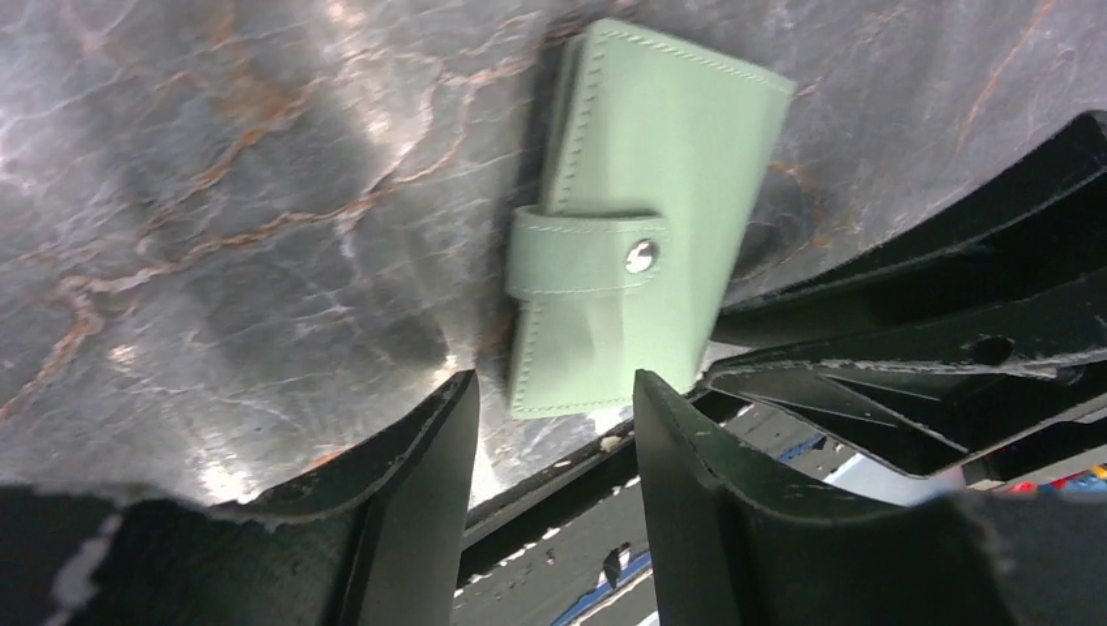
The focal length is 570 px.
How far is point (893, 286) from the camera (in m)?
0.177
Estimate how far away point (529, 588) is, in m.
0.228
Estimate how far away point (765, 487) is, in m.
0.076
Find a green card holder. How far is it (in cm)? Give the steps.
Location: (624, 241)
Edges: (568, 412), (688, 43)
Apparent size = sqrt((688 - 568)^2 + (412 - 43)^2) = 388 px
Actual size ≈ 10.5 cm
Distance from the camera = focal length * actual size / apparent size = 570 * 10.5 / 388 = 15.4 cm
